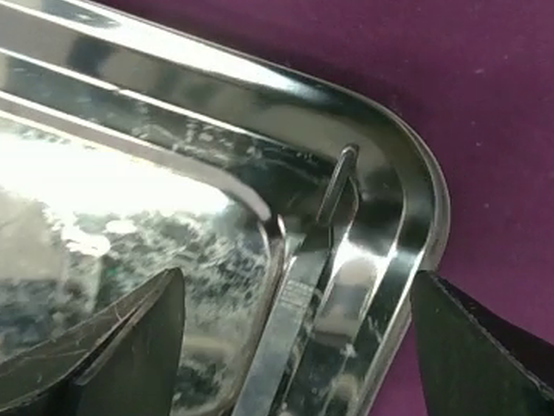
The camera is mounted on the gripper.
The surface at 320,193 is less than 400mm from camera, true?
yes
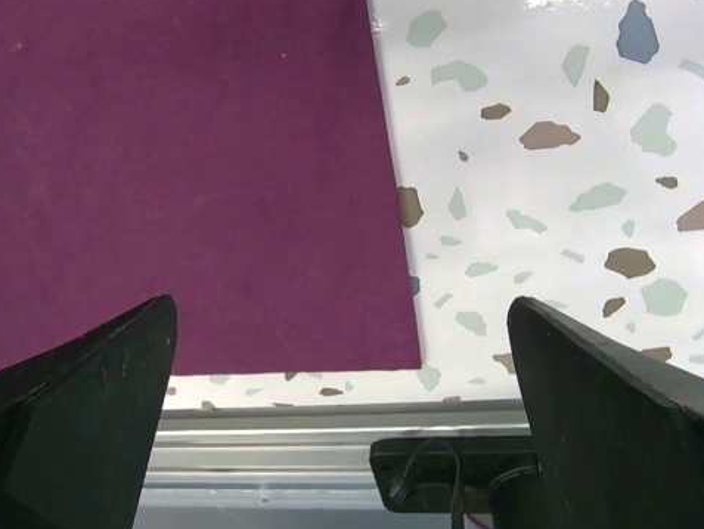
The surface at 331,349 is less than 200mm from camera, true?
no
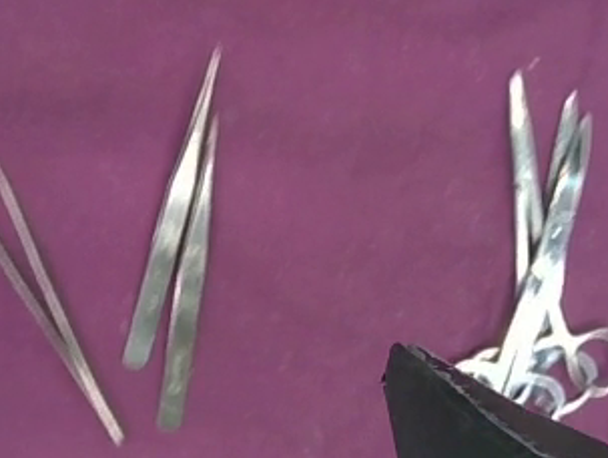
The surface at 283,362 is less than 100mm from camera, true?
no
